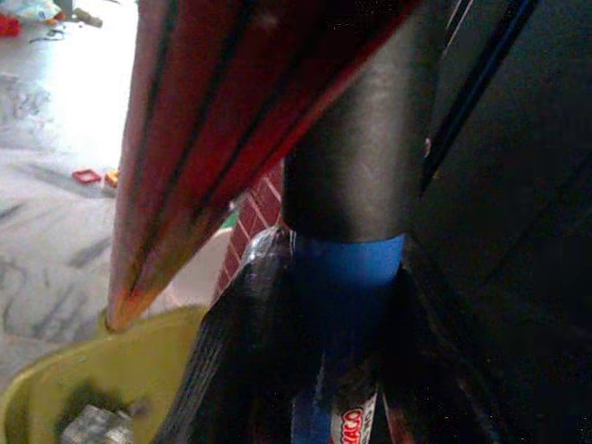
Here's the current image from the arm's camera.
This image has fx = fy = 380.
Q: What's the depth to the point located at (356, 157)?
A: about 57 millimetres
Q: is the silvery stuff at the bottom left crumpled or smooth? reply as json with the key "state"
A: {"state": "crumpled"}
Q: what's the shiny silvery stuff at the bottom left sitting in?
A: a yellowish-green bin
Q: I need to know if the blue pole located at (344, 315) is closer than 43 millimetres to the camera. Answer yes or no.
A: no
Q: depth from camera for the surface at (339, 314)
A: about 69 millimetres
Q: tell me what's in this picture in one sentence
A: a close-up of a blue pole with a dark grey tube section at its top, next to a dark red tapered object with black stripes, with an olive-yellow container and a marbled floor with a few small colourful things behind.
